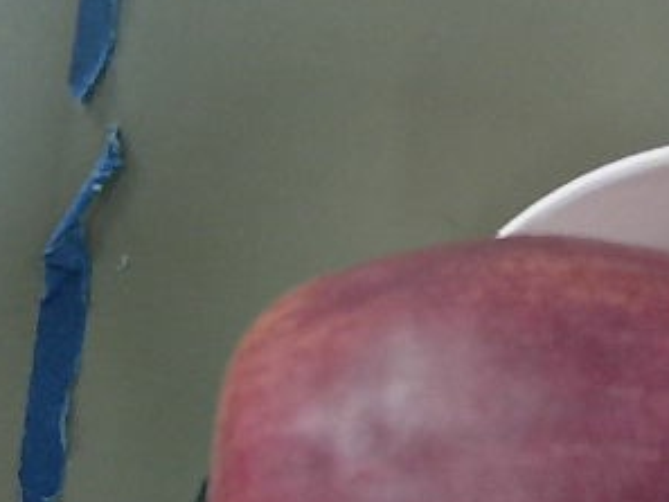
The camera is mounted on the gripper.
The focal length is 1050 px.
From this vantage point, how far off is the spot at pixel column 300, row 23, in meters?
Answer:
0.221
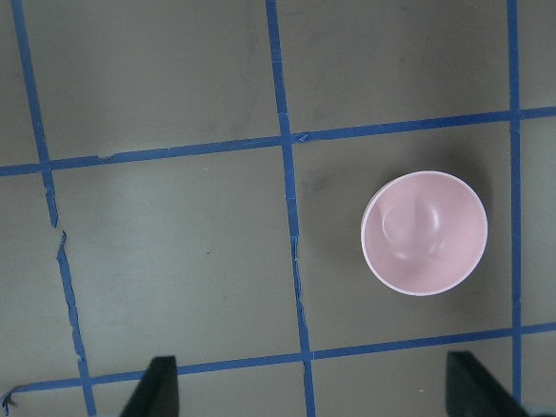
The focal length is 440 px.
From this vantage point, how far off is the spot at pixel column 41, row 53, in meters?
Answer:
0.423
